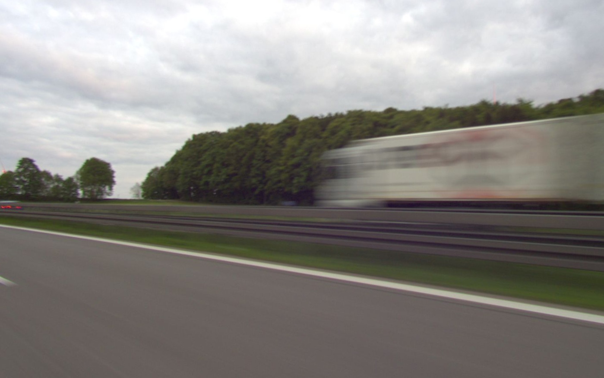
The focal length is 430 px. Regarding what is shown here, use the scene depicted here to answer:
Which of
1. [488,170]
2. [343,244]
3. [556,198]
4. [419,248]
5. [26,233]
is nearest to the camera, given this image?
[419,248]

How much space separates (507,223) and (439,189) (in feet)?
32.5

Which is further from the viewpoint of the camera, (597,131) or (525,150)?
(525,150)

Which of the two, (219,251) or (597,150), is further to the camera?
(597,150)

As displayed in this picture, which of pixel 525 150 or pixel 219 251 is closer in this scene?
pixel 219 251

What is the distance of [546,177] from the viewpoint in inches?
529

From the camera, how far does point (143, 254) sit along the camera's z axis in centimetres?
1137

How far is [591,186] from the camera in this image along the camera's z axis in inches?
493

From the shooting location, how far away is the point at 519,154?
46.2ft

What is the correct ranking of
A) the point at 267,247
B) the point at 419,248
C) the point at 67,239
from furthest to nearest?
the point at 67,239 → the point at 267,247 → the point at 419,248

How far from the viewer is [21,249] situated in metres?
13.1

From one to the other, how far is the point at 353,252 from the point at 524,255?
13.0 ft

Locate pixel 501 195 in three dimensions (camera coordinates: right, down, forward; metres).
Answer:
(6.97, 0.22, 14.47)

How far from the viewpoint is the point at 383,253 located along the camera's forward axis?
347 inches

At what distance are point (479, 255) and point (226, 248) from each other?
7.00 metres

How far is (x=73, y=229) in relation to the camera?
20366 millimetres

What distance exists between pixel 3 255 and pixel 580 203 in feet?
53.7

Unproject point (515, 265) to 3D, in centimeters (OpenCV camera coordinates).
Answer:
(346, 119, 669)

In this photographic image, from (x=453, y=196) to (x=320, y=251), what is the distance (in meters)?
7.89

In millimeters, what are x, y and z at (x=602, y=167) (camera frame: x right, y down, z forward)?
(9086, -627, 12307)

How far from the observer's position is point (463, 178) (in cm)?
1546

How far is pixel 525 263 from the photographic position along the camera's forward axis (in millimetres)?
6065

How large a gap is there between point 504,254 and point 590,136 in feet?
28.9
